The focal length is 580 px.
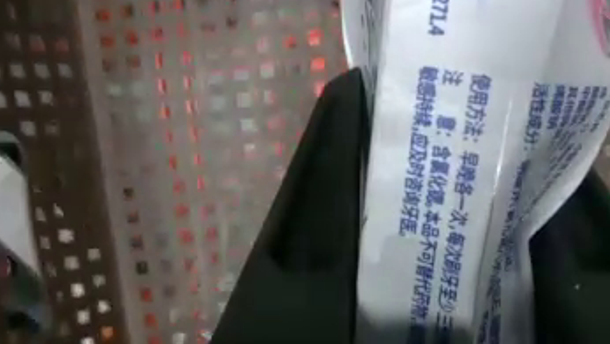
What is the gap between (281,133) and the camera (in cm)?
25.2

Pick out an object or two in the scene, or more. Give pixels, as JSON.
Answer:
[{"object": "white box", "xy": [492, 78]}]

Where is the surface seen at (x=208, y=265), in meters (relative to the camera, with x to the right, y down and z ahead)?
(-0.040, 0.040, 0.265)

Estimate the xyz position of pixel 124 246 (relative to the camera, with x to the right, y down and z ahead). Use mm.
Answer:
(-76, 31, 266)

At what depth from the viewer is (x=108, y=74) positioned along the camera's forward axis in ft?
0.84

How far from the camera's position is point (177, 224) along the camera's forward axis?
0.865 feet

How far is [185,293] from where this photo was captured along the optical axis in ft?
0.88

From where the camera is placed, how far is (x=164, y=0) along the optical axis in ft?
0.81

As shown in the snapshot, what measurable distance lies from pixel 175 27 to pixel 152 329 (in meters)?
0.13

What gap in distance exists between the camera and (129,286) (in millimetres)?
268

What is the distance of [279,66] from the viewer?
0.25 m

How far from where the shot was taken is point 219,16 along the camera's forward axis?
9.70 inches
